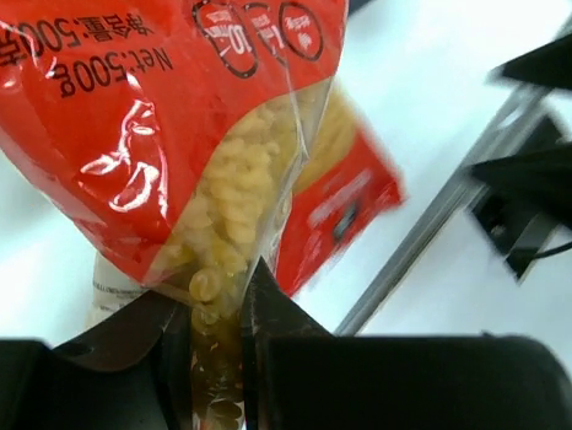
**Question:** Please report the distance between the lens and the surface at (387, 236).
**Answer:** 54.2cm

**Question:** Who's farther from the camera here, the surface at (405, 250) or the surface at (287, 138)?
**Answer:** The surface at (405, 250)

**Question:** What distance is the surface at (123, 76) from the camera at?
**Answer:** 10.0cm

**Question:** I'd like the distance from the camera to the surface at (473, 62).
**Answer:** 61.5cm

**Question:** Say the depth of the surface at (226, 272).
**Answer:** 10.6cm

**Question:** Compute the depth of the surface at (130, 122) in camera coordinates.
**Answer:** 10.1cm

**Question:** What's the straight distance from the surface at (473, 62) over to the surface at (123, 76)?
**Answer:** 60.1cm

